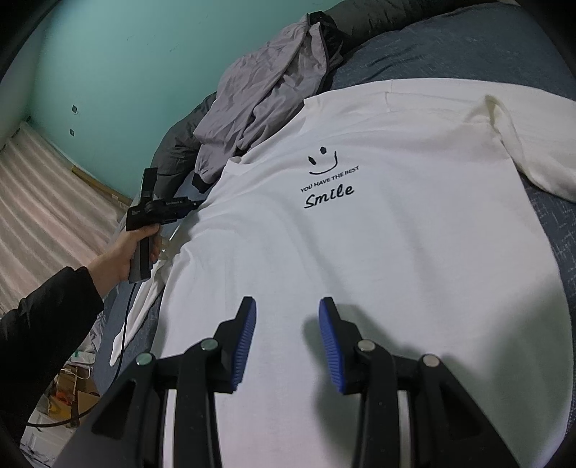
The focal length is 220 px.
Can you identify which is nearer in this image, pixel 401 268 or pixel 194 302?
pixel 401 268

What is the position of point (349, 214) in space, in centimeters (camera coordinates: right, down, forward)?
(4.6, -2.4, 16.0)

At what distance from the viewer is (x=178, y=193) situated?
875 mm

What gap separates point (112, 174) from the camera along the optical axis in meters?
1.477

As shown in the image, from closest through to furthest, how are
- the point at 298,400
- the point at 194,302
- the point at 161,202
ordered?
1. the point at 298,400
2. the point at 194,302
3. the point at 161,202

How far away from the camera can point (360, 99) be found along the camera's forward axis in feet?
0.743

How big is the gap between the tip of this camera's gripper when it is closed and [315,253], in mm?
50

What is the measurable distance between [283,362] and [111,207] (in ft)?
7.292

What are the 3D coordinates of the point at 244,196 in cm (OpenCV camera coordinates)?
(-6.2, -7.2, 30.8)

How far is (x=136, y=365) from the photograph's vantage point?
0.062m

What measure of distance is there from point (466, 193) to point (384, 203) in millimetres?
59

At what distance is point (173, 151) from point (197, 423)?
1.051 meters

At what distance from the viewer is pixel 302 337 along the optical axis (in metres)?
0.132

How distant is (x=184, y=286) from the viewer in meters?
0.302

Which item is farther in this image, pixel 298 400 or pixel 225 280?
pixel 225 280

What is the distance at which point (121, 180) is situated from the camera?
154.6 centimetres

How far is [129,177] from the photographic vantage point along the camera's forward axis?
1513 mm

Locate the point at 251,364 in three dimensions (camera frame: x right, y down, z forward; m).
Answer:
(-0.026, 0.086, 0.146)

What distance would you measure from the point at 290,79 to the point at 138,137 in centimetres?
137.3

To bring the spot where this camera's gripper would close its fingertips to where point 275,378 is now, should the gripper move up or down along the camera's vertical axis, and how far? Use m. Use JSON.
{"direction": "down", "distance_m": 0.049}

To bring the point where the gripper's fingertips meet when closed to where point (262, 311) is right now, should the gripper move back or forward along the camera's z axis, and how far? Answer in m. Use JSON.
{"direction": "forward", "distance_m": 0.039}

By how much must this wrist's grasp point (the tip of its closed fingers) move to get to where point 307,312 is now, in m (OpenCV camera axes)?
(0.012, 0.006, 0.011)

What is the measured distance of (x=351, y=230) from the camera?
0.495ft

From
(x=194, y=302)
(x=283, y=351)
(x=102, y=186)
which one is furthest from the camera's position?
(x=102, y=186)

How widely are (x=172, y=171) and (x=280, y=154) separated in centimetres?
82.6

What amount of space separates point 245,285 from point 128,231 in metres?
0.290

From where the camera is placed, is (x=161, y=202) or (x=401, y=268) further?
(x=161, y=202)
